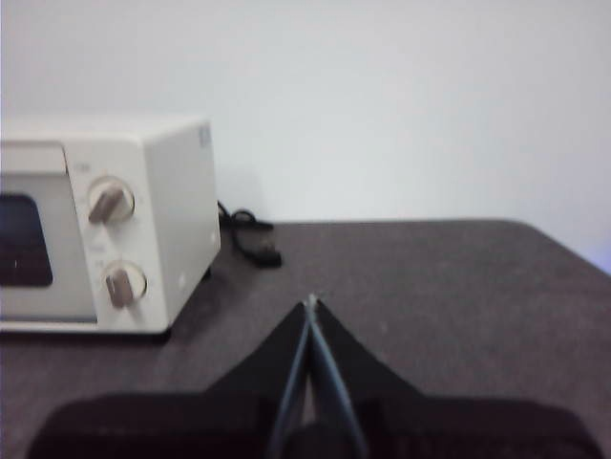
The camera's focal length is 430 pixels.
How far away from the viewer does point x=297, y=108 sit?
718 mm.
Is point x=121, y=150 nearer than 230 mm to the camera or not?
No.
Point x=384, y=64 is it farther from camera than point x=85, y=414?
Yes.
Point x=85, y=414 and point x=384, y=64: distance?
719 mm.
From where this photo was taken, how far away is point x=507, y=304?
495 mm.
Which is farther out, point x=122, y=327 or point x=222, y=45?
Point x=222, y=45.
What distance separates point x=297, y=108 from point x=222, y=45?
151 mm.
